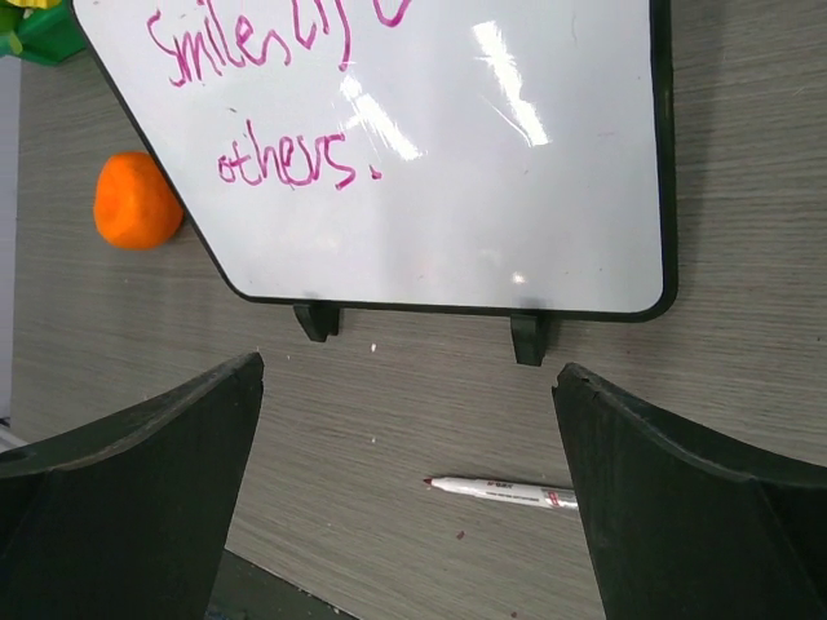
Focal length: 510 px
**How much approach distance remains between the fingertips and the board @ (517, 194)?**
9.7 centimeters

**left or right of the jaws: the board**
right

